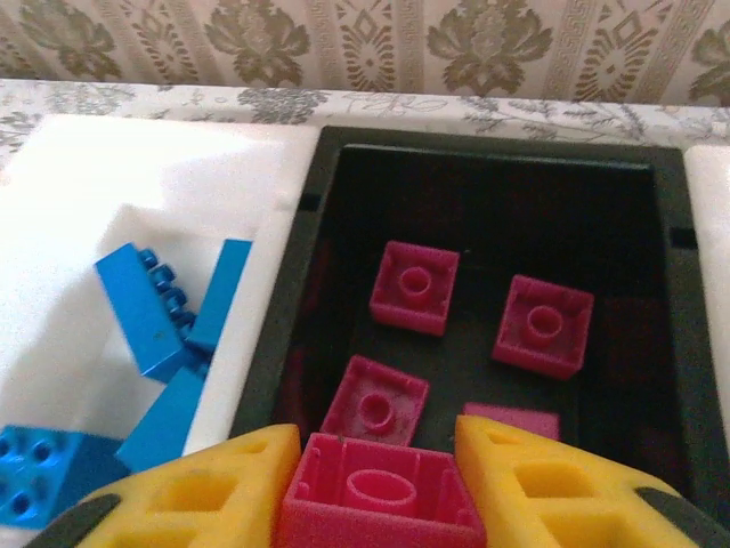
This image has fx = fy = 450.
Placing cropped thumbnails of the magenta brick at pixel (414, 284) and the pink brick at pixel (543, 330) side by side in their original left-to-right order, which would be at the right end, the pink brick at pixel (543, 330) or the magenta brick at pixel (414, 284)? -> the pink brick
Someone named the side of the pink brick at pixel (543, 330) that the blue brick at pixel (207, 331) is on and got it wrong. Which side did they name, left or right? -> right
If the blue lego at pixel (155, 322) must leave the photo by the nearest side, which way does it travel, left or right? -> left
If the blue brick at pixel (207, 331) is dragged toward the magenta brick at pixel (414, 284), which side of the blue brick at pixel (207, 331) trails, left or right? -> left
